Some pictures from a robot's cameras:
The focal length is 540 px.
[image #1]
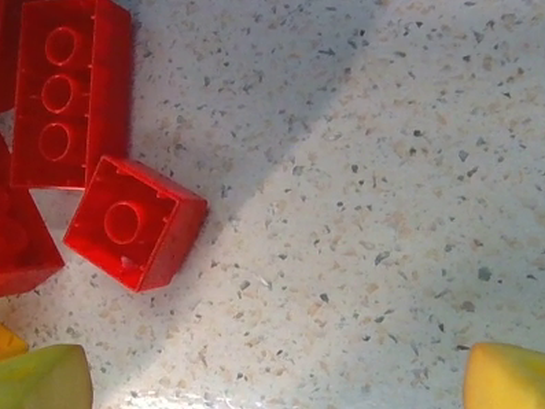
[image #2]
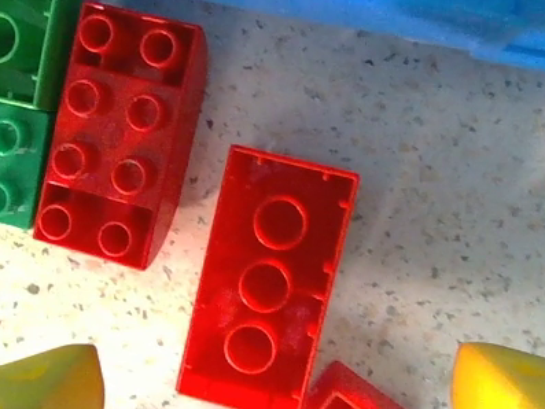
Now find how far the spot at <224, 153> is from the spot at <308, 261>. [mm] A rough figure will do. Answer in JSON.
{"result_mm": 41}
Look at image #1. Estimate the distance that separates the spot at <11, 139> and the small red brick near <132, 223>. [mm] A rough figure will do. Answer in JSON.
{"result_mm": 78}
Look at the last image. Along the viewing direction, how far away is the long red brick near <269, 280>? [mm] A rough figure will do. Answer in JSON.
{"result_mm": 134}
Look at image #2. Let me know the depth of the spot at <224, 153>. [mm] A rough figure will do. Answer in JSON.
{"result_mm": 151}
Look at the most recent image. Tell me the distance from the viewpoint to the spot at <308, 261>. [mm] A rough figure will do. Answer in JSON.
{"result_mm": 133}
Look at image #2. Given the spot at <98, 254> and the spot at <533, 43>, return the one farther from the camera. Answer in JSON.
{"result": "spot at <98, 254>"}
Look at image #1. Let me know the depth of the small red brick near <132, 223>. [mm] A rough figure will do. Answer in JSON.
{"result_mm": 164}
